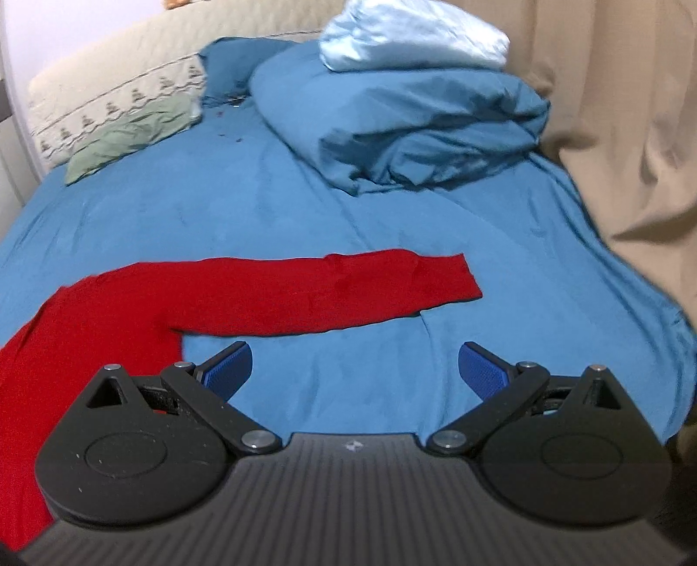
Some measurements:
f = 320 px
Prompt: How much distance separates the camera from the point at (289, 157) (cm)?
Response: Around 69.3 centimeters

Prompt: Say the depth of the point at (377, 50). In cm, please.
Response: Around 52.2 centimeters

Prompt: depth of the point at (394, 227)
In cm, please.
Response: Around 49.6 centimeters

